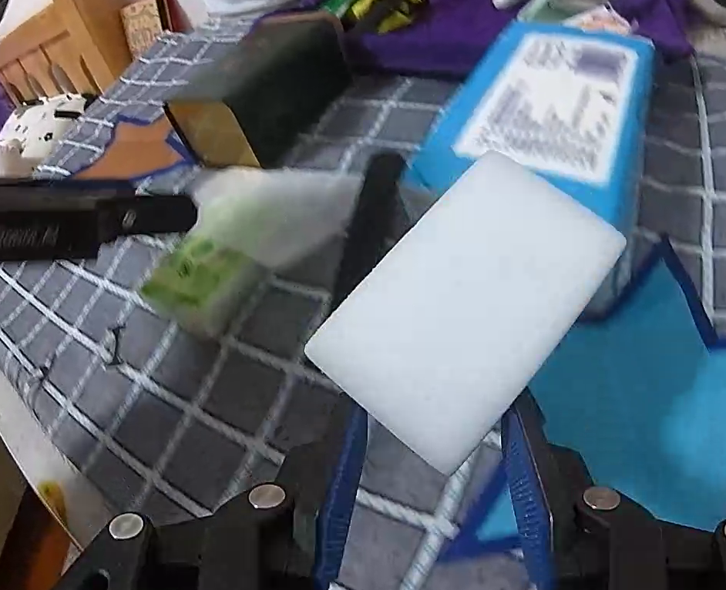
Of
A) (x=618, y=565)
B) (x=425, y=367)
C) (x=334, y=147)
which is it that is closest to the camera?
(x=618, y=565)

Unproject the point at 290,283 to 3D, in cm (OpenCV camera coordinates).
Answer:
(-3.7, -0.6, 24.3)

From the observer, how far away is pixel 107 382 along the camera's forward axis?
0.797ft

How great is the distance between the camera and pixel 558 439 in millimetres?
160

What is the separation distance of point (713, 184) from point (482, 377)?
0.207 meters

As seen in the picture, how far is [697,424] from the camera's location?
0.465ft

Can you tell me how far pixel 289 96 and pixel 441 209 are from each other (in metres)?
0.217

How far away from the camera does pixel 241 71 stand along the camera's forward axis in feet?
0.915

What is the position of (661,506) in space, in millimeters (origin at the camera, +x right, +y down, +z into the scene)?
(102, 76, 131)

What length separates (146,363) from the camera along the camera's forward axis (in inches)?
9.60

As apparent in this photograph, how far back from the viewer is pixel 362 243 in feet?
0.792

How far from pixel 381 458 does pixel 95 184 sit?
204mm

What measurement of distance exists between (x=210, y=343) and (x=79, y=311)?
0.125 metres

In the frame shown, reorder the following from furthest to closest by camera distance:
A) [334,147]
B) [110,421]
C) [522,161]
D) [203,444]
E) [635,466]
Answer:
[334,147], [110,421], [203,444], [522,161], [635,466]

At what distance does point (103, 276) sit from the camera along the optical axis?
0.971 feet

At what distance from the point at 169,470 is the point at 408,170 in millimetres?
175

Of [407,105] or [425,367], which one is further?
[407,105]

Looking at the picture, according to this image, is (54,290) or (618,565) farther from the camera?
(54,290)

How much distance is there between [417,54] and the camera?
1.007 feet

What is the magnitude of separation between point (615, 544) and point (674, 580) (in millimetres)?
14

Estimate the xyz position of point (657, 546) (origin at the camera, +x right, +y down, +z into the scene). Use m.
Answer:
(0.043, 0.039, 0.054)

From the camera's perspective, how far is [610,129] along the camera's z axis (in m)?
0.171

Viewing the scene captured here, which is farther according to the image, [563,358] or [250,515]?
[563,358]
